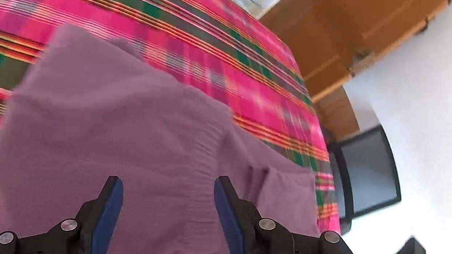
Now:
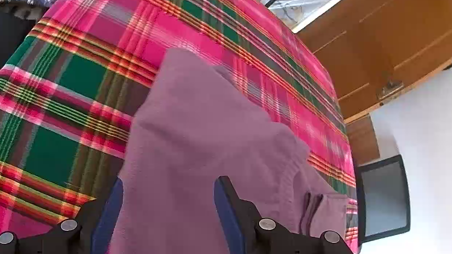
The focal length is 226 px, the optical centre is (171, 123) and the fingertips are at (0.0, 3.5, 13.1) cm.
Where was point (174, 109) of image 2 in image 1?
[49, 80]
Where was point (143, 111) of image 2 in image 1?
[20, 86]
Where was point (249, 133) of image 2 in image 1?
[139, 98]
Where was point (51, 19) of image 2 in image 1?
out of view
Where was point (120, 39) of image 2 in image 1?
[22, 29]
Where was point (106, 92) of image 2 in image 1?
[3, 76]
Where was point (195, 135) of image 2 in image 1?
[68, 102]
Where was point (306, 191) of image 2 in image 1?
[247, 164]
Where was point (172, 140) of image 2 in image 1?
[44, 109]
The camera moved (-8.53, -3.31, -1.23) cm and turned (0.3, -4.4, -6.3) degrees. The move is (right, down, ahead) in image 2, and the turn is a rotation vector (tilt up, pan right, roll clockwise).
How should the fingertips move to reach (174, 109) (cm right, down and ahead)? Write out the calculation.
Same point in image 1: (49, 80)
Lens distortion: too large to triangulate
Estimated depth ≈ 18.2 cm
Right of the camera = (x - centre x) · depth / focal length = (174 - 171) · 18.2 / 226 = 0.2 cm
Down from the camera = (y - centre y) · depth / focal length = (109 - 123) · 18.2 / 226 = -1.1 cm
From the fingertips = (right, down, depth) - fingertips = (0.2, -1.1, 18.2) - (0.0, 3.5, 13.1) = (0.2, -4.6, 5.1) cm
Between the fingers? no
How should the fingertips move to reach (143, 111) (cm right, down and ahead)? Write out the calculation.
Same point in image 1: (20, 86)
Lens distortion: too large to triangulate
Estimated depth ≈ 17.4 cm
Right of the camera = (x - centre x) · depth / focal length = (143 - 171) · 17.4 / 226 = -2.2 cm
Down from the camera = (y - centre y) · depth / focal length = (111 - 123) · 17.4 / 226 = -0.9 cm
From the fingertips = (right, down, depth) - fingertips = (-2.2, -0.9, 17.4) - (0.0, 3.5, 13.1) = (-2.2, -4.4, 4.3) cm
Between the fingers? no
